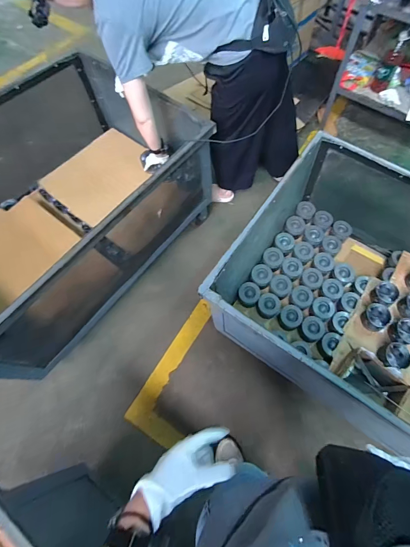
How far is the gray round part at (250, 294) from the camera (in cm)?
122.9
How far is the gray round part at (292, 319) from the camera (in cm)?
120.2
